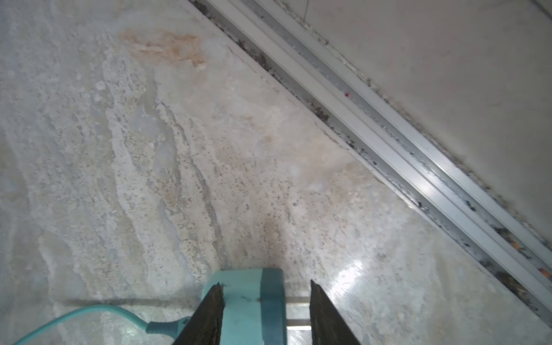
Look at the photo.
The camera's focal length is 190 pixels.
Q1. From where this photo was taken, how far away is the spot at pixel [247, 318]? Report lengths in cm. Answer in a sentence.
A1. Measured from the camera, the spot at pixel [247, 318] is 9.9 cm away.

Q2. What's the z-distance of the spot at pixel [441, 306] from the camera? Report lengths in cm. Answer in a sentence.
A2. The range from the camera to the spot at pixel [441, 306] is 12.6 cm.

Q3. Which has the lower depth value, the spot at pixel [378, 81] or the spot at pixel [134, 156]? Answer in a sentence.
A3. Of the spot at pixel [134, 156] and the spot at pixel [378, 81], the one nearer the lens is the spot at pixel [134, 156].

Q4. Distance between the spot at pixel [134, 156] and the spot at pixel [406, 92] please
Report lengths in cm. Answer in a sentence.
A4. From the spot at pixel [134, 156] to the spot at pixel [406, 92] it is 20.2 cm.

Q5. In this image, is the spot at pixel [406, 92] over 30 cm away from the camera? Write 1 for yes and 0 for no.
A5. 0

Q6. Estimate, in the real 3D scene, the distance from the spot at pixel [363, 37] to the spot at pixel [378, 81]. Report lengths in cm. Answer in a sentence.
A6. The estimated distance from the spot at pixel [378, 81] to the spot at pixel [363, 37] is 3.5 cm.

